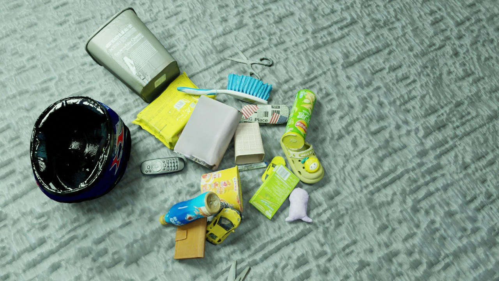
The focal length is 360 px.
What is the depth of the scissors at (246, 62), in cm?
127.0
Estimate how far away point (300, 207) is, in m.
1.09
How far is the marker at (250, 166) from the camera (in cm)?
114.1
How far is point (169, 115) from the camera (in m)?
1.12
